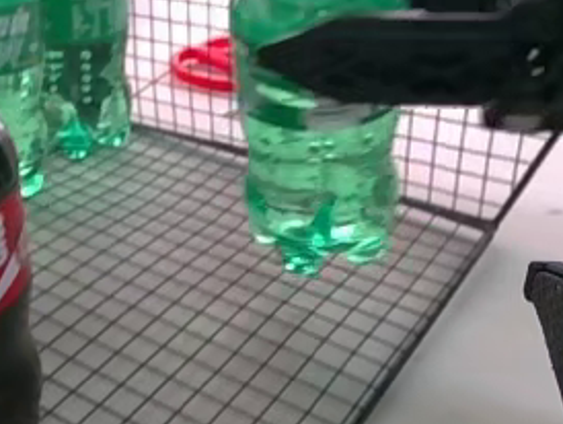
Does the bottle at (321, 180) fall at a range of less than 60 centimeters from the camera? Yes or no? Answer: yes
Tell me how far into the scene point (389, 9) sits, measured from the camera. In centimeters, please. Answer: 27.6 centimeters
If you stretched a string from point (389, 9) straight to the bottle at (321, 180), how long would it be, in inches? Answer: 2.5 inches
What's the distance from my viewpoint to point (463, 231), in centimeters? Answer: 40.3 centimeters
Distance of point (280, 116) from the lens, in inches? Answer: 11.3 inches
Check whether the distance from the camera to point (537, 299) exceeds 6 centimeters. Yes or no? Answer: yes
